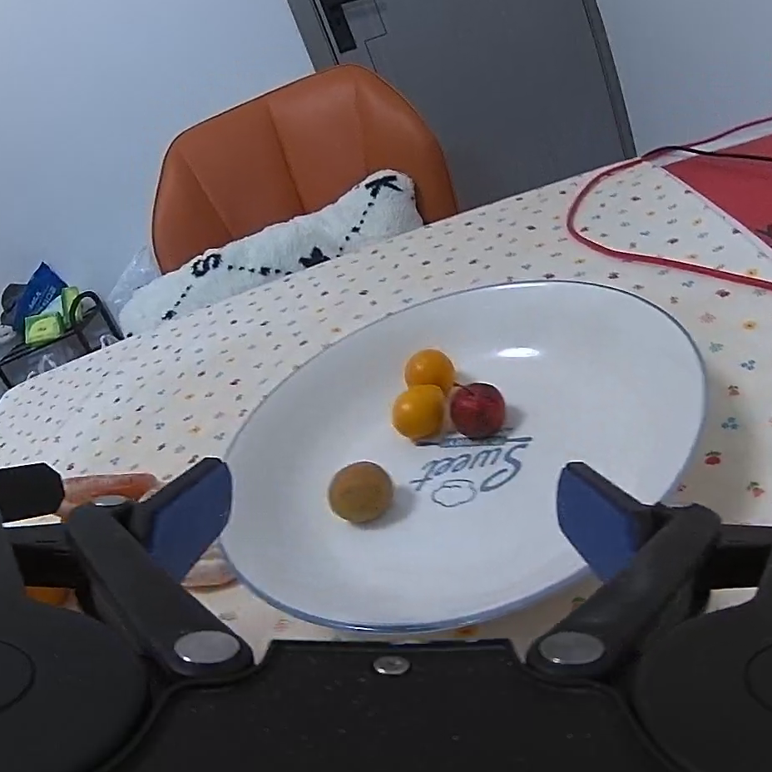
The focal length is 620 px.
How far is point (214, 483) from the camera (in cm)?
11.7
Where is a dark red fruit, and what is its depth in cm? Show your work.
Position in the image: (477, 408)
Edges: (449, 410), (505, 410)
Span in the image = 505 - 449 = 56 px
True span ≈ 2.5 cm
Distance = focal length × true span / span in the image = 620 × 2.5 / 56 = 27.7 cm
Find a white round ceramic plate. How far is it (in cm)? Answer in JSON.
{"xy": [602, 381], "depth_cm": 26.4}
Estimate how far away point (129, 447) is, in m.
0.40
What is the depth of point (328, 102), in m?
0.95
